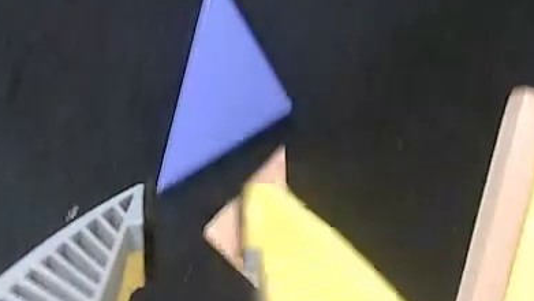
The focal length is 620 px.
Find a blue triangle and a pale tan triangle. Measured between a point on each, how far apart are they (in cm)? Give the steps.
Blue triangle: pixel (231, 97), depth ≈ 18.8 cm
Pale tan triangle: pixel (221, 233), depth ≈ 18.9 cm
Gap in the image plane ≈ 4.1 cm
Depth gap = 18.9 - 18.8 = 0.1 cm
Straight-line distance = √(gap in the image plane² + depth gap²) = √(4.1² + 0.1²) = 4.1 cm
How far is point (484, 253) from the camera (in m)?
0.19
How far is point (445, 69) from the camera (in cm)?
19.5
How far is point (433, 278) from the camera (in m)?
0.19
